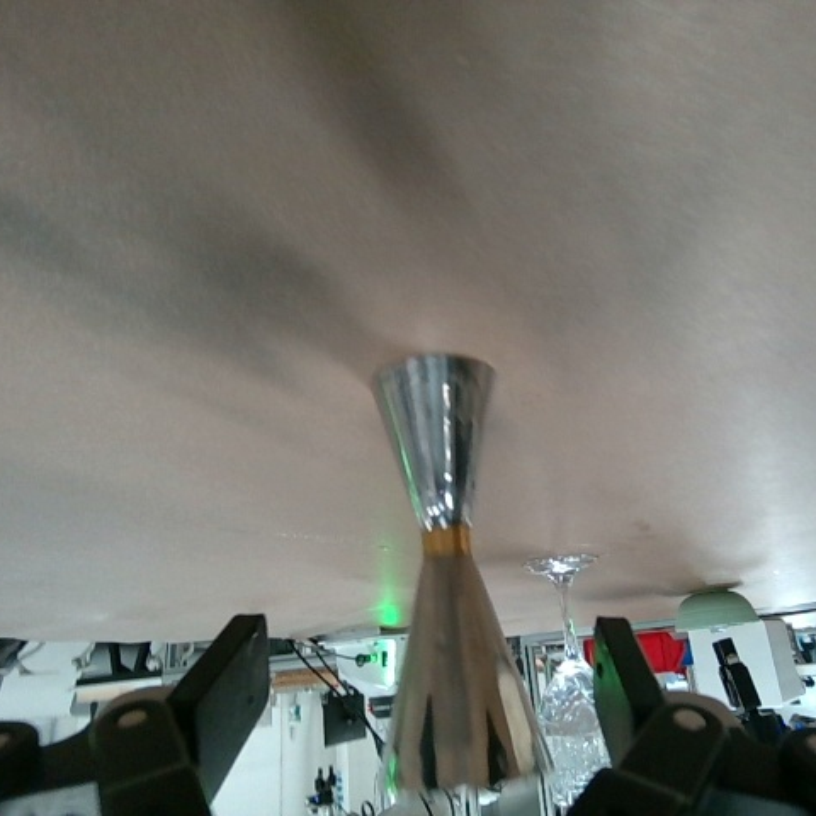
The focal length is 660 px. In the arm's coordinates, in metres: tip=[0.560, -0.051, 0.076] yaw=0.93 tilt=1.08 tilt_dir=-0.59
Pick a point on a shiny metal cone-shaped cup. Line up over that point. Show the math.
Shiny metal cone-shaped cup: pixel (463, 730)
Going straight down, the gripper lands at: (429, 664)
Gap right in the image ≈ 0.006 m
Gap up in the image ≈ -0.002 m
Image right, in the arm's axes = (cos(yaw), sin(yaw)) = (cos(0.93), sin(0.93)) = (0.598, 0.802)
Image up, in the arm's axes = (-sin(yaw), cos(yaw)) = (-0.802, 0.598)
Move = gap right × image right + gap up × image up = 0.006 × (0.598, 0.802) + (-0.002) × (-0.802, 0.598) = (0.005, 0.004) m
Target = tip + move = (0.560, -0.051) + (0.005, 0.004) = (0.565, -0.047) m
Distance to move = √(0.005² + 0.004²) = 0.006 m
Lined up already (within 0.02 m)? 0.006 < 0.02, so yes
